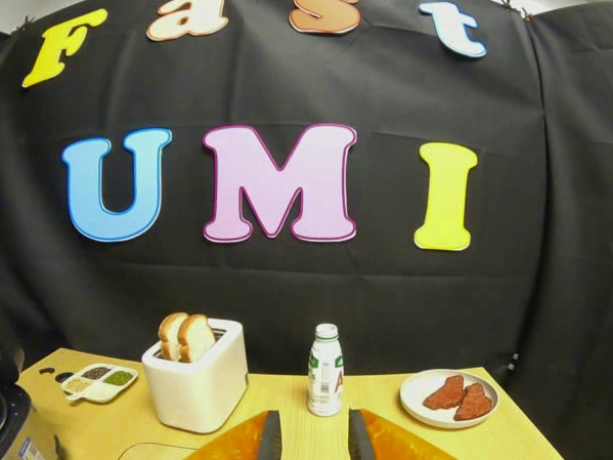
Of the point at x=480, y=435 and the point at x=275, y=108, the one with the larger depth is the point at x=275, y=108.
Measured from the camera, the point at x=545, y=301 is 76.5 centimeters away.
The point at x=429, y=327 sits 79.9 centimeters from the camera.
The camera sees the point at x=407, y=29 at a depth of 79.4 centimeters.
The range from the camera to the point at x=183, y=278 is 75.4 centimeters.
